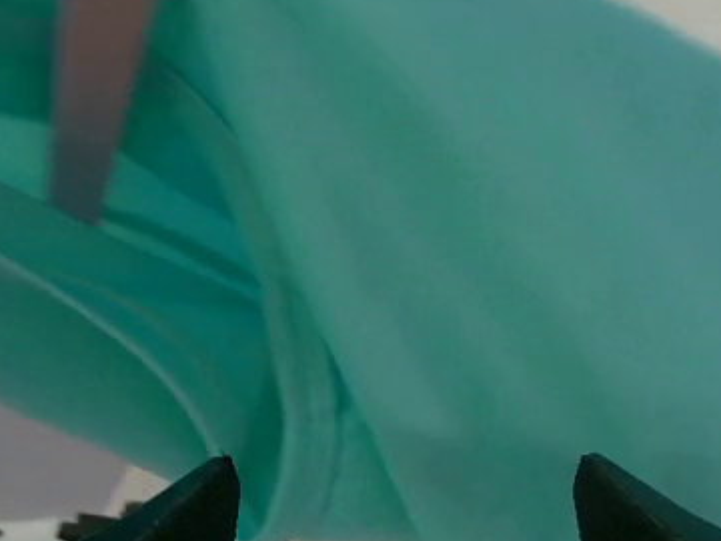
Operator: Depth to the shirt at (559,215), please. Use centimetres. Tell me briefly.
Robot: The shirt at (559,215) lies at roughly 15.5 centimetres from the camera.
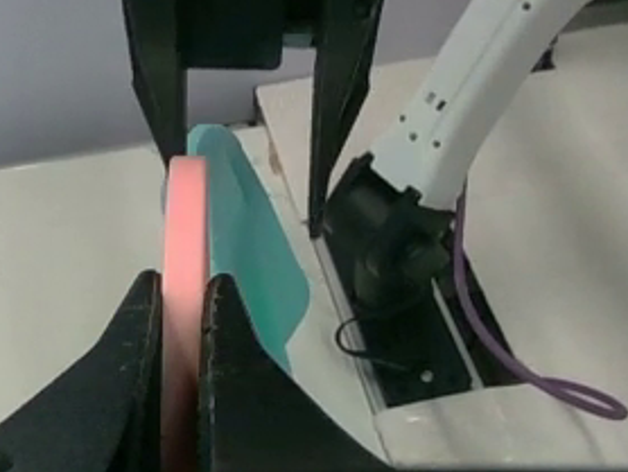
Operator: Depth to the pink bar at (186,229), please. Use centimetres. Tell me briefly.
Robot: The pink bar at (186,229) lies at roughly 14.5 centimetres from the camera.
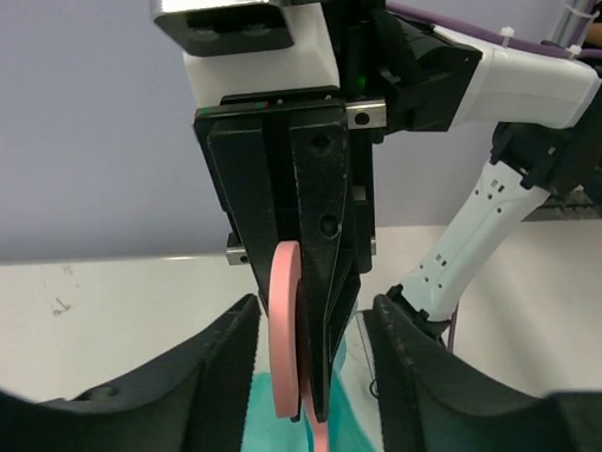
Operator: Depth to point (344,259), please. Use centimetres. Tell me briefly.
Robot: Point (344,259) lies at roughly 21.5 centimetres from the camera.
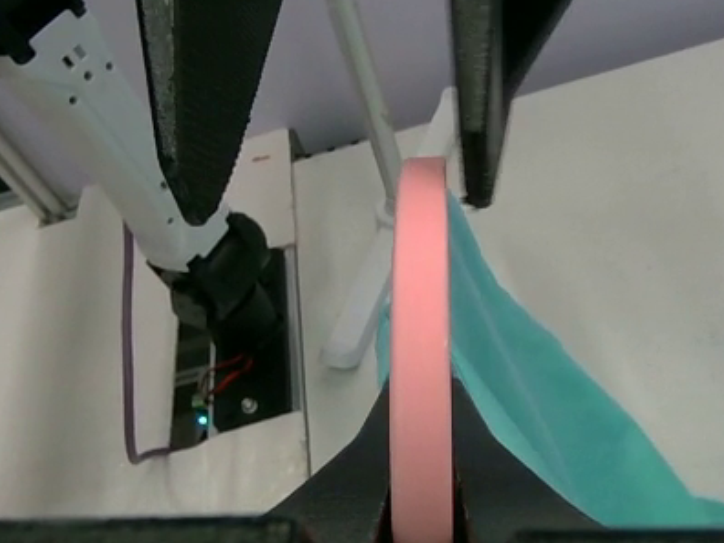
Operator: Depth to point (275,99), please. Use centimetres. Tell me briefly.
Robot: Point (275,99) lies at roughly 86.5 centimetres from the camera.
